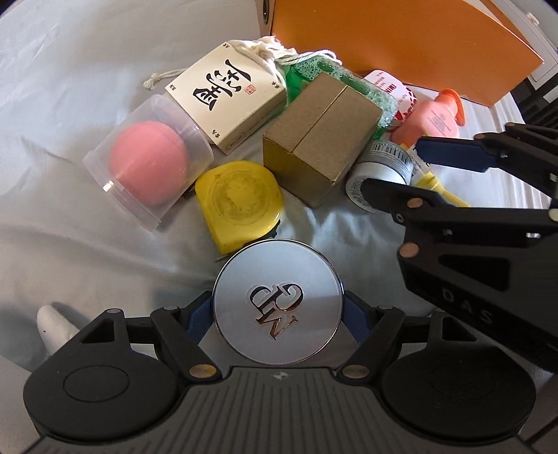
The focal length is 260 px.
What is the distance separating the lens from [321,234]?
0.167 meters

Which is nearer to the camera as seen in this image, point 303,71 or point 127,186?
point 127,186

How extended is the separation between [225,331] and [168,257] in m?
0.062

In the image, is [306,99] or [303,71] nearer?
[306,99]

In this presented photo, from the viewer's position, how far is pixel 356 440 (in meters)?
0.038

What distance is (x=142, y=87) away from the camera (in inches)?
6.80

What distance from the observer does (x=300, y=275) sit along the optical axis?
13.2 cm

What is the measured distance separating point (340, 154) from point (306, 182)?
0.026m

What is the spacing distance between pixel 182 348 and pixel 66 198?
164mm

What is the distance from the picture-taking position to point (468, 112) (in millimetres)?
216

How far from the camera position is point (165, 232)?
0.153 meters

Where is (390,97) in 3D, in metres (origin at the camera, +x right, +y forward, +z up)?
(0.072, 0.145, 0.090)

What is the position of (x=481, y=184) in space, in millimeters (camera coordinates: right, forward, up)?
(198, 197, 48)

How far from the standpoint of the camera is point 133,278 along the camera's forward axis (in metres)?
0.145

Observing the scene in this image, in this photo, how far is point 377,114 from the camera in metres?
0.127

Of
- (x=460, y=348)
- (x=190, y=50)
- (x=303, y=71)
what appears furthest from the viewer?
(x=190, y=50)

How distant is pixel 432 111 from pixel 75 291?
29.0 cm
